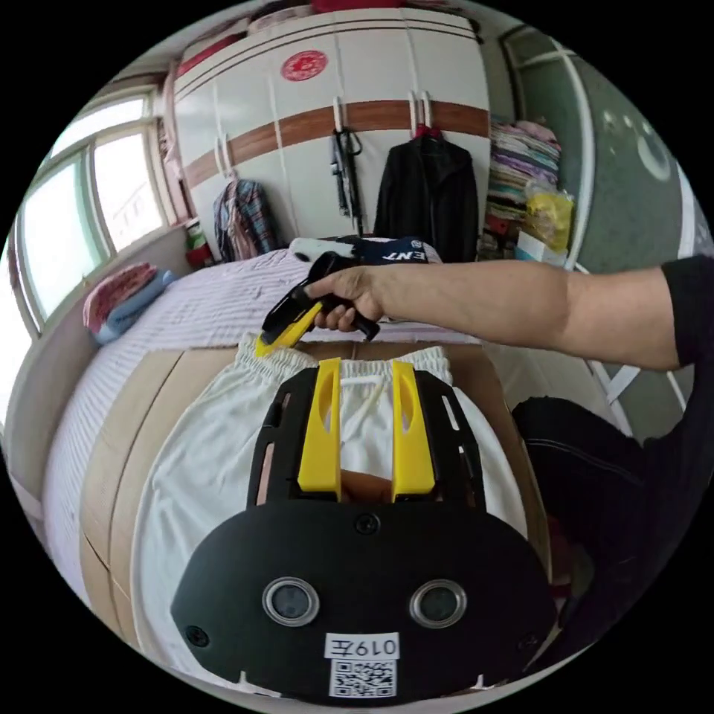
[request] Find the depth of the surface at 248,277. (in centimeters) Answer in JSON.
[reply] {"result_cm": 81.0}
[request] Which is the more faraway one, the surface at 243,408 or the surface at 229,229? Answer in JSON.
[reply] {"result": "surface at 229,229"}
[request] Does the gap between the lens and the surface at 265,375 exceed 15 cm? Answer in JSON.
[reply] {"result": true}
